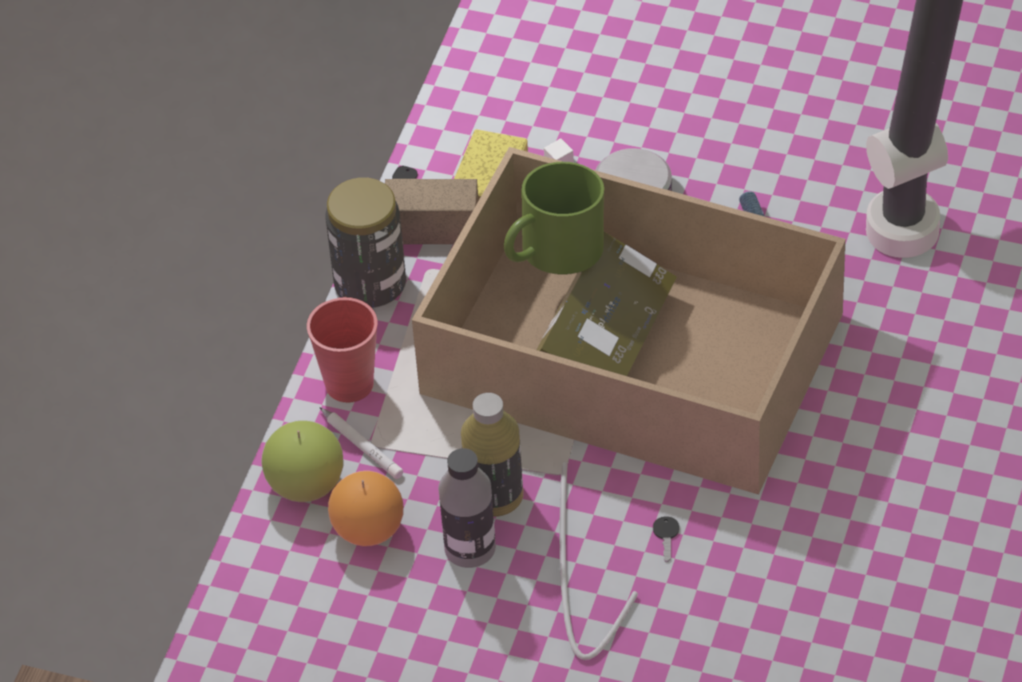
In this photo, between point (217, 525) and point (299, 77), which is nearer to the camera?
point (217, 525)

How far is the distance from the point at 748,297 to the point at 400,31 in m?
1.664

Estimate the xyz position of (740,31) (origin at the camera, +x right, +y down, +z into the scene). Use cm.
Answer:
(26.3, -35.4, 413.1)

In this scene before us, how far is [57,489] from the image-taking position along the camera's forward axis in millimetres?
4883

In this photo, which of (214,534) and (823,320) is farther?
(214,534)

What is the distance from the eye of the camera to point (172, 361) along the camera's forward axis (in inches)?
197.70

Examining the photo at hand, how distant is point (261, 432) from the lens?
4.932 m

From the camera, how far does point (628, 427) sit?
3700 millimetres

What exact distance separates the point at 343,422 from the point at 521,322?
231 millimetres

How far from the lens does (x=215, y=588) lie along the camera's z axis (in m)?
3.653

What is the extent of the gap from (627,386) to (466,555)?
235 mm

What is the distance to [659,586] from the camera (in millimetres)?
3630

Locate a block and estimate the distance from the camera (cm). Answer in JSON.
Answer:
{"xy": [559, 151], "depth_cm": 399.1}

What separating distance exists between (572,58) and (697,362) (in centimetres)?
47.7

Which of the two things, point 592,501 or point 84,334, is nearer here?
point 592,501

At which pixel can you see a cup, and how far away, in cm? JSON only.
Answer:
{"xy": [344, 346], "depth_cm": 381.2}

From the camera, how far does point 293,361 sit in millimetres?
5012

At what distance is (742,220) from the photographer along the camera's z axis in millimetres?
3789

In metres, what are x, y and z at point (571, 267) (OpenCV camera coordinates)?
(0.063, -0.077, 3.785)
